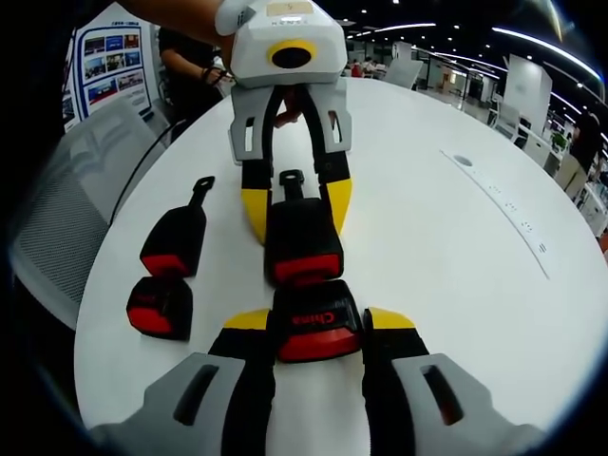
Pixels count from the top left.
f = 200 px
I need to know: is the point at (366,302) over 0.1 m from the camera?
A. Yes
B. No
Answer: A.
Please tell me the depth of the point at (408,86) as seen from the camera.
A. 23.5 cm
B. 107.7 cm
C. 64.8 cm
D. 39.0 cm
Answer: B.
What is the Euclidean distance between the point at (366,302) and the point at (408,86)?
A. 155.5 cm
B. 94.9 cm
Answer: A.
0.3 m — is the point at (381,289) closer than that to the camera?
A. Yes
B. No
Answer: A.
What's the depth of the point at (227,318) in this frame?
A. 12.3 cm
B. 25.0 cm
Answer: A.
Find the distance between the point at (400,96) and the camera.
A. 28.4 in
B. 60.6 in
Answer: A.
